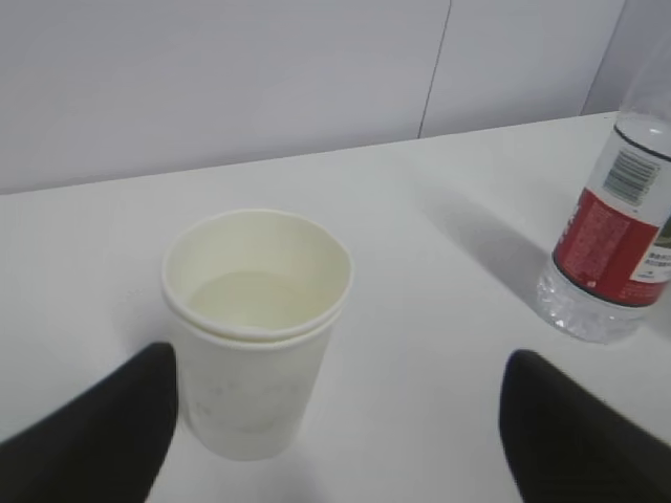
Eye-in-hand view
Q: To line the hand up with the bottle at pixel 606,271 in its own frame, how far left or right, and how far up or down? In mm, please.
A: 144 right, 48 down
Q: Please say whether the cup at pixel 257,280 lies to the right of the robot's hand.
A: no
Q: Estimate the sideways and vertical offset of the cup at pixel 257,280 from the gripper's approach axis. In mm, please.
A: 37 left, 28 down
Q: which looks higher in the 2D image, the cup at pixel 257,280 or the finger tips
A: the cup at pixel 257,280
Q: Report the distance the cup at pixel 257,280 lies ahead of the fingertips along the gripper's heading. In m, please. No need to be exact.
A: 0.10
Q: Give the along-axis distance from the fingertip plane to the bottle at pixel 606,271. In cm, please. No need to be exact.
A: 16
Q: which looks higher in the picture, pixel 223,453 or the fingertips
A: the fingertips
